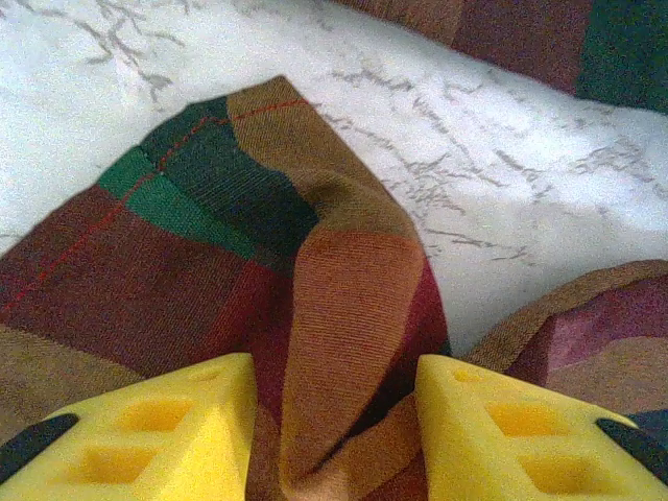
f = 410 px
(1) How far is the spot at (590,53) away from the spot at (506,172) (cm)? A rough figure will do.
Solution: That's roughly 4 centimetres.
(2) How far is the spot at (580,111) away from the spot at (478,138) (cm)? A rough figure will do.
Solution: That's roughly 4 centimetres.
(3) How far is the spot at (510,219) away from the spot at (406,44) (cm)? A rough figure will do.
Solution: That's roughly 7 centimetres.
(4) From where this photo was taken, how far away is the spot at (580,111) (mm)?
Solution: Around 139 millimetres.
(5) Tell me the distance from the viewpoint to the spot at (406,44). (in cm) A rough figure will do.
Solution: Around 11 centimetres.
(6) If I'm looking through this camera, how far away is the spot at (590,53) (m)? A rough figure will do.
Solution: It's roughly 0.13 metres from the lens.
